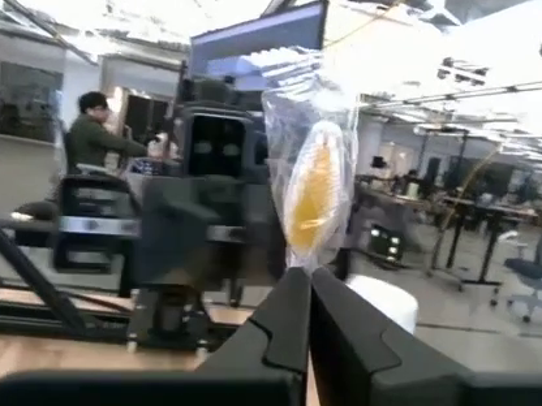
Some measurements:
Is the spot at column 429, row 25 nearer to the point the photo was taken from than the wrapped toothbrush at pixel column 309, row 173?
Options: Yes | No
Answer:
No
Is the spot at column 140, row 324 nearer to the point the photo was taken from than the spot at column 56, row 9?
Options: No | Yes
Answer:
Yes
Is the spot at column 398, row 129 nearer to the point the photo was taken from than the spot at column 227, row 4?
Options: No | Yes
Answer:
No
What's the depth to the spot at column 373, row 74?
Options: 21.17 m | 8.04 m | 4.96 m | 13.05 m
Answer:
4.96 m
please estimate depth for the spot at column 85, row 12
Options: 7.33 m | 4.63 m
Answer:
4.63 m
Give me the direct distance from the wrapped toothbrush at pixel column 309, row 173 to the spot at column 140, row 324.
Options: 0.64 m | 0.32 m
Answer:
0.64 m
